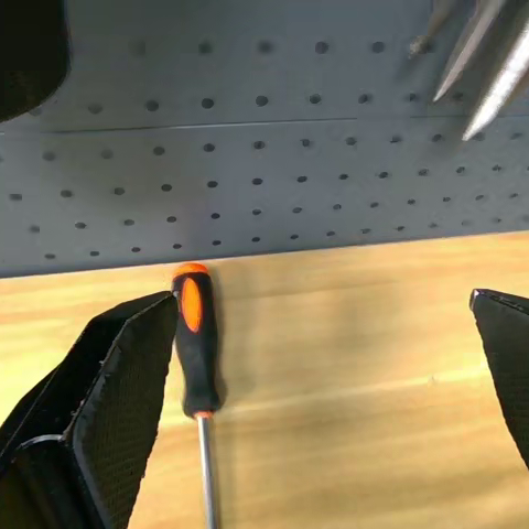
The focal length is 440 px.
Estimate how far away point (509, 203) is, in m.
0.291
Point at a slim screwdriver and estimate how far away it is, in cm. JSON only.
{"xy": [195, 342], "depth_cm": 23.4}
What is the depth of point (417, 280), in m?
0.274
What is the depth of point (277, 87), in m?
0.201
